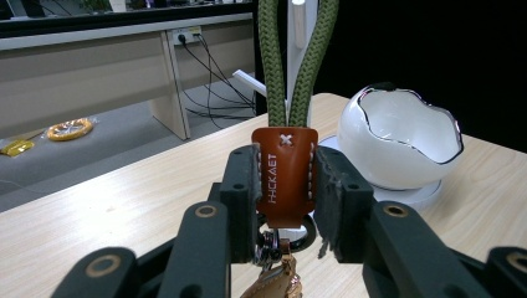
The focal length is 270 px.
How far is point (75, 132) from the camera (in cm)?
180.8
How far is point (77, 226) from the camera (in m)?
0.30
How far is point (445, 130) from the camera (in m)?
0.31
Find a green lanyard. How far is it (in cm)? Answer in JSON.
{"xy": [321, 29], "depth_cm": 10.1}
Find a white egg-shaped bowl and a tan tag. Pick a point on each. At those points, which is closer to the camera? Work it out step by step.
White egg-shaped bowl: pixel (395, 149), depth ~ 26.0 cm
Tan tag: pixel (287, 143), depth ~ 9.6 cm
Depths: 9.6 < 26.0
Closer: tan tag
